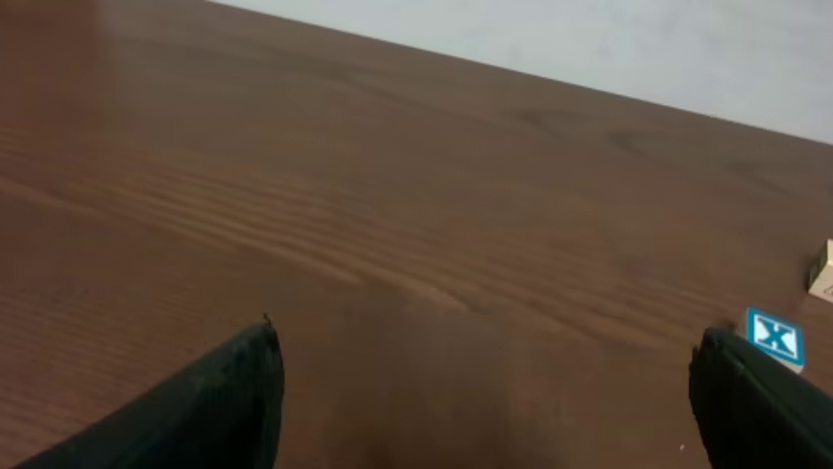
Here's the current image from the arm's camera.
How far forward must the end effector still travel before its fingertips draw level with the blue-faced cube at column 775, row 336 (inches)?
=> Approx. 6 in.
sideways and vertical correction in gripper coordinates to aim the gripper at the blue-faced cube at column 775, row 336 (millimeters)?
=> It's 153 mm right and 148 mm down.
